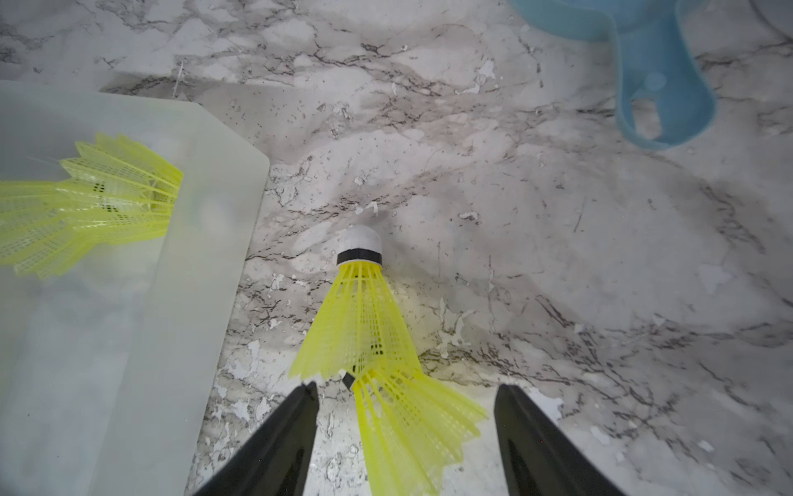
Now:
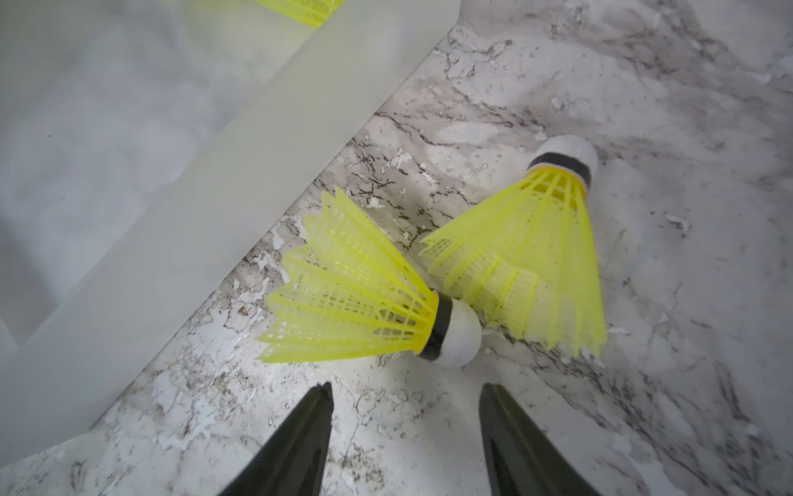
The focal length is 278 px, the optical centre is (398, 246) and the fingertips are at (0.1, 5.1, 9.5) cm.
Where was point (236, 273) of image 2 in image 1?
[204, 432]
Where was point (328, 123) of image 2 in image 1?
[207, 292]
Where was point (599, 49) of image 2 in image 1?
[368, 129]
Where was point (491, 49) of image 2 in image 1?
[301, 169]
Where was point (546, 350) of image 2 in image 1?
[430, 356]
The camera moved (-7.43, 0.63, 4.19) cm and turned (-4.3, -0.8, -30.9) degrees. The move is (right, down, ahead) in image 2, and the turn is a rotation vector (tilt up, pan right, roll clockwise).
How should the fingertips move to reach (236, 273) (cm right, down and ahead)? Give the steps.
Match in image 1: (204, 432)
Lens distortion: small, but non-square pixels can throw off triangulation
Depth ~ 14.1 cm
Right of the camera = (x - centre x) * depth / focal length = (236 - 398) * 14.1 / 278 = -8.2 cm
Down from the camera = (y - centre y) * depth / focal length = (273 - 246) * 14.1 / 278 = 1.4 cm
From the fingertips = (right, down, depth) - fingertips = (-8.2, 1.4, 14.1) - (0.1, 5.1, 9.5) = (-8.3, -3.7, 4.6) cm
Between the fingers? no
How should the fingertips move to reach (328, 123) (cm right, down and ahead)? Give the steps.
Match in image 1: (207, 292)
Lens distortion: small
With the camera's turn undone = (207, 292) rotated by (4.3, 0.8, 30.9) degrees = (221, 169)
Disparity in x = 221 - 328 = -107 px
Pixels from centre = 221 - 398 = -177 px
Depth = (focal length * move right - pixels from centre * move ahead) / disparity = (278 * (-7.43) - (-177) * 4.19) / (-107) = (-2065.54 - (-741.63)) / (-107) = -1323.91 / (-107) = 12.4 cm
Right of the camera ~ -3.1 cm
Down from the camera ~ -5.1 cm
From the fingertips = (right, down, depth) - fingertips = (-3.1, -5.1, 12.4) - (0.1, 5.1, 9.5) = (-3.2, -10.2, 2.9) cm
Between the fingers? no
